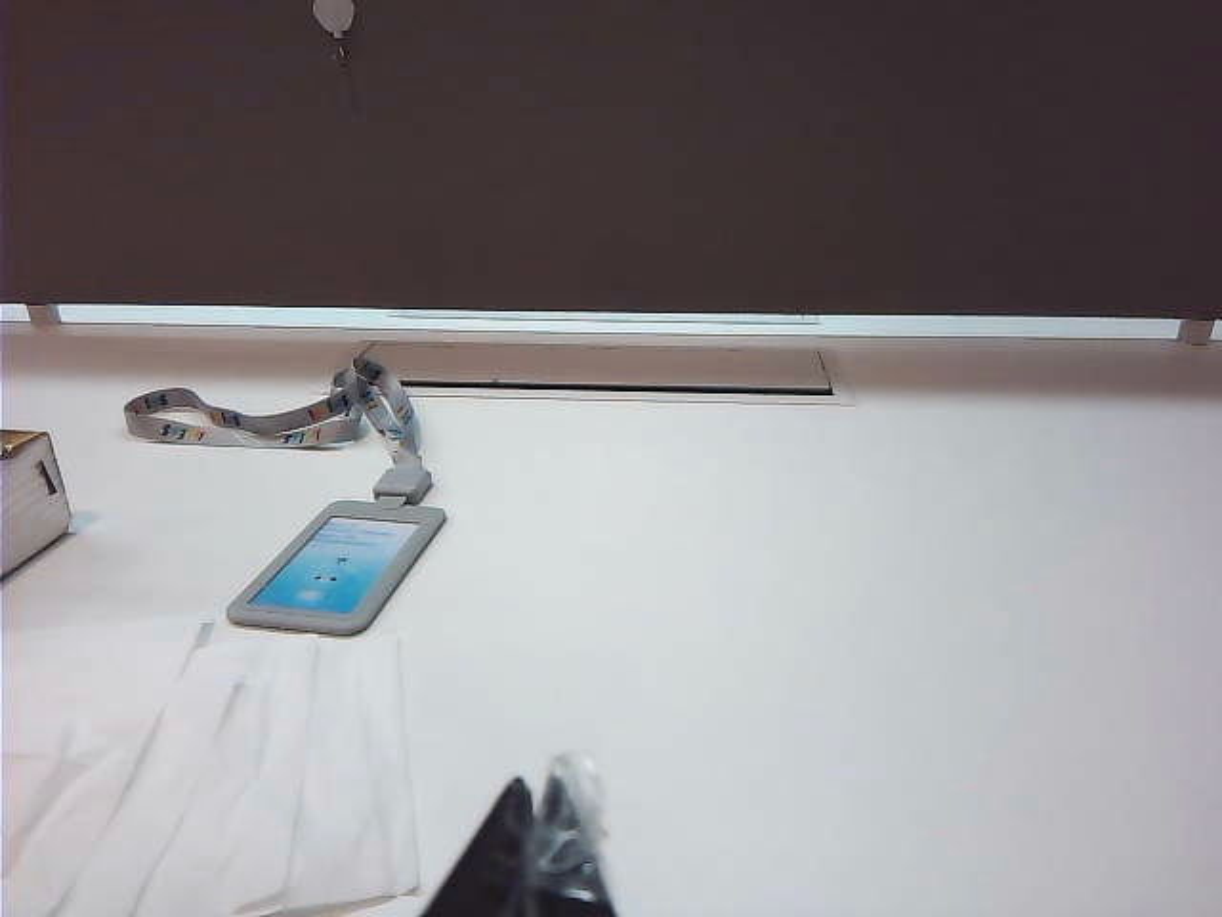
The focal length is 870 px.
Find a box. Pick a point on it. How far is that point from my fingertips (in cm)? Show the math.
Where the fingertips would meet: pixel (540, 793), depth ≈ 9.6 cm
Box: pixel (35, 520), depth ≈ 43.9 cm
Ahead = object depth - fingertip depth = 43.9 - 9.6 = 34.3 cm
Right of the fingertips ≈ -28.7 cm
Down from the fingertips ≈ -0.4 cm
Distance = √(ahead² + right² + down²) = √(34.3² + (-28.7)² + (-0.4)²) = 44.7 cm
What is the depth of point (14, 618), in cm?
39.7
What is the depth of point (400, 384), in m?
0.620
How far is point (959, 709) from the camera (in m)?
0.341
